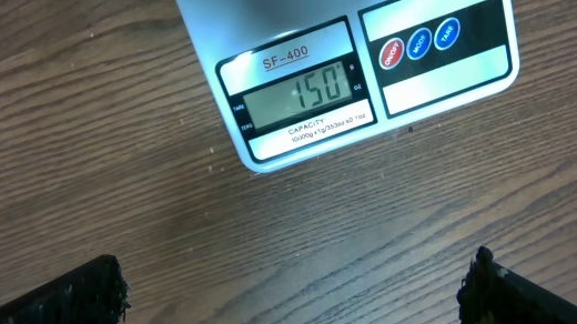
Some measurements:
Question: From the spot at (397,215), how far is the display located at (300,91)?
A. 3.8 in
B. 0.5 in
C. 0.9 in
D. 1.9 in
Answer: A

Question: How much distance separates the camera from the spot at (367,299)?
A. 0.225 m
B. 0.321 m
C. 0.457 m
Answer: A

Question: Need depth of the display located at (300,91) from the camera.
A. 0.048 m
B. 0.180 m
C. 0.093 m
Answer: B

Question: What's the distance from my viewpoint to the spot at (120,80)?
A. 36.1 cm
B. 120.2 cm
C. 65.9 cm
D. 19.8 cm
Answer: D

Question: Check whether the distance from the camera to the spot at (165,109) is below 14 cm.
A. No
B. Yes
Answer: A

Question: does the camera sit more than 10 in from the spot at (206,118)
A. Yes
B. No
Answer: B

